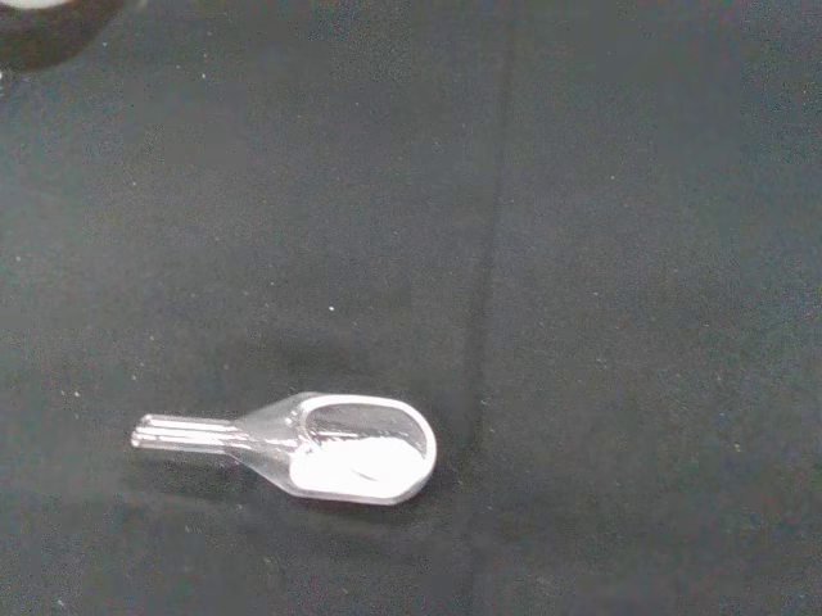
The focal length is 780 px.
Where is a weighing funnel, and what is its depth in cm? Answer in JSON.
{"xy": [323, 451], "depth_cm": 26.8}
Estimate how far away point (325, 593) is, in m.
0.25
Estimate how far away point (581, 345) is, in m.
0.31
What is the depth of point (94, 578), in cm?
25.8
